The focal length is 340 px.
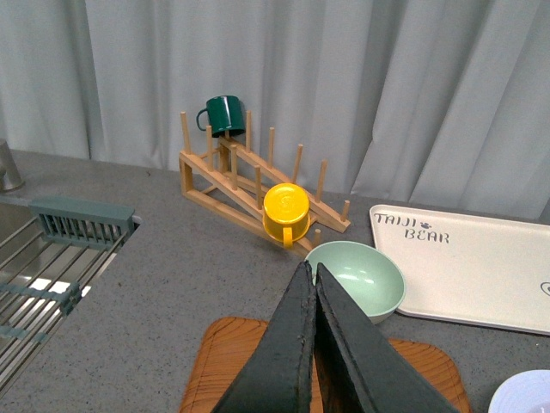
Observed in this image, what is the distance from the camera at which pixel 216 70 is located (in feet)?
2.158

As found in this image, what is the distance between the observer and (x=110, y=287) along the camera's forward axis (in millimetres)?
486

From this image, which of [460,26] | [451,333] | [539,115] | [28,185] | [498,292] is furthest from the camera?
[28,185]

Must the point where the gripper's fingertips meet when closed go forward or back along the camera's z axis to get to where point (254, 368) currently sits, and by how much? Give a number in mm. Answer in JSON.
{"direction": "back", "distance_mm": 40}

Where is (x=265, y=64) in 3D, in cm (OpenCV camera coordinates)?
(-1.6, -27.5, 64.2)

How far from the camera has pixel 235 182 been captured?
2.033ft

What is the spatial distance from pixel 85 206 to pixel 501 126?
31.32 inches

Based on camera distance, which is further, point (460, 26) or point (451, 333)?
point (460, 26)

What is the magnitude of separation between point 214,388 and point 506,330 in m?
0.402

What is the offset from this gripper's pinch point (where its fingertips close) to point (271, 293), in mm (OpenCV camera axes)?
(-14, 100, 394)

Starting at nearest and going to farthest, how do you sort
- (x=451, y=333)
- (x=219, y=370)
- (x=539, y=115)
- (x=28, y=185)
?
(x=219, y=370), (x=451, y=333), (x=539, y=115), (x=28, y=185)

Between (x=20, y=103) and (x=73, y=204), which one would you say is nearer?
(x=73, y=204)

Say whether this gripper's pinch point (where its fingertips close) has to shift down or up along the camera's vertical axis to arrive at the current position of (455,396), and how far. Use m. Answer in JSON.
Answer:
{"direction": "down", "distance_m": 0.185}

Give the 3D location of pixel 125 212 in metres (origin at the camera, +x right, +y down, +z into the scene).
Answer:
(-0.278, 0.001, 0.639)

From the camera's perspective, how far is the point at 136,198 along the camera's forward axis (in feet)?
2.260

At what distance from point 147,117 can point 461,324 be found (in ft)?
2.281

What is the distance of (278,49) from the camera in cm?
62.8

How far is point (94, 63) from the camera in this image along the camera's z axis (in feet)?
2.191

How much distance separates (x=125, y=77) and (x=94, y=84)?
9.2 centimetres

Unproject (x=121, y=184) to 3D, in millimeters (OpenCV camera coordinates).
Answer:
(-327, -58, 729)

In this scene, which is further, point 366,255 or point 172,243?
point 172,243

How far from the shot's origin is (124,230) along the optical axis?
0.634 meters

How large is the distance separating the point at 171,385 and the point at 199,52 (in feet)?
1.848

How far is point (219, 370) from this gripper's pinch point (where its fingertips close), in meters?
0.329

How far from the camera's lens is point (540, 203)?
708 mm

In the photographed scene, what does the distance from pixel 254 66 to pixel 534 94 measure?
19.67 inches

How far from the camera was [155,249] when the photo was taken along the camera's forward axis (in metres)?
0.562
